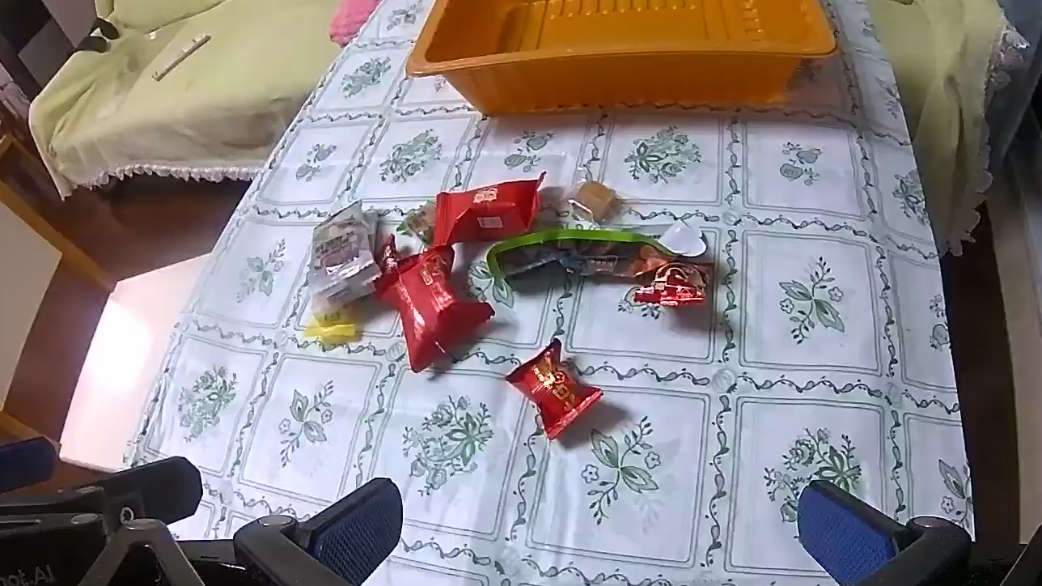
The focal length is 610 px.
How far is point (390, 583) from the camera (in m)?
0.259
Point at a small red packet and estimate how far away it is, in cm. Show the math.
Location: (556, 388)
Edges: (529, 359), (577, 418)
Size in pixels = sqrt((577 - 529)**2 + (418 - 359)**2) = 76 px
Actual size ~ 3.7 cm
Depth = focal length * actual size / size in pixels = 610 * 3.7 / 76 = 29.7 cm
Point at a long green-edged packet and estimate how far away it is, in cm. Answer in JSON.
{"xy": [593, 258], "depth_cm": 31.2}
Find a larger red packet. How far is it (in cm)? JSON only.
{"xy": [433, 298], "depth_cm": 30.1}
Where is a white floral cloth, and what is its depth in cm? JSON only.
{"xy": [805, 298], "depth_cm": 30.9}
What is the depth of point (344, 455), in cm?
29.4
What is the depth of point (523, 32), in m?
0.459
